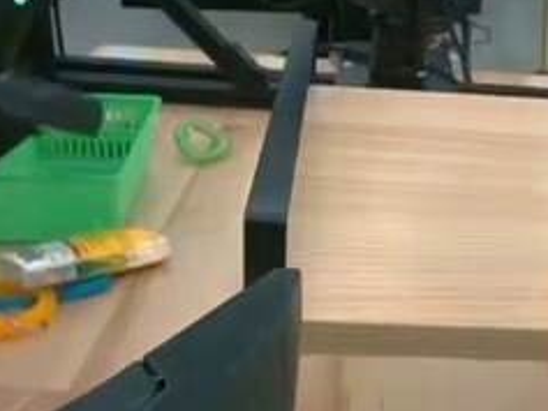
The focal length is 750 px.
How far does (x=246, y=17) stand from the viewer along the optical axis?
1.093 m

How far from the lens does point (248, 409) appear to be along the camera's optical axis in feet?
0.250

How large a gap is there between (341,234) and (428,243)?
29 millimetres

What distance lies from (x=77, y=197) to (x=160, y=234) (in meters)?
0.057

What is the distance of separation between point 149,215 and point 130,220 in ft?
0.047

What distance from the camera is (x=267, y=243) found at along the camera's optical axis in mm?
193

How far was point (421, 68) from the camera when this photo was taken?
2.367 feet

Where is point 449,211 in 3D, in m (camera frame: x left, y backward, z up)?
(-0.063, -0.260, -0.002)

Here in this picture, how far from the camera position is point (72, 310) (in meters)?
0.460

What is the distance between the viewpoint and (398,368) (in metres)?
0.409

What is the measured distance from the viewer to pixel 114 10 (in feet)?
3.572

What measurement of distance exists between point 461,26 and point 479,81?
2.44 inches

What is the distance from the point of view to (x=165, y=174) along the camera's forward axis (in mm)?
624

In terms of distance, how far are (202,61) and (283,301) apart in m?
0.794

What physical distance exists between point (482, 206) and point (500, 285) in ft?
0.165

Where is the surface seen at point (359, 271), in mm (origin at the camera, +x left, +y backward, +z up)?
(-26, -225, -20)

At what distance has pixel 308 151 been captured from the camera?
306 millimetres

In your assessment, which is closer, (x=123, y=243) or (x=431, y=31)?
(x=123, y=243)

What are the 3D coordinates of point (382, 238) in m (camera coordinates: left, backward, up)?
(-0.036, -0.242, -0.011)
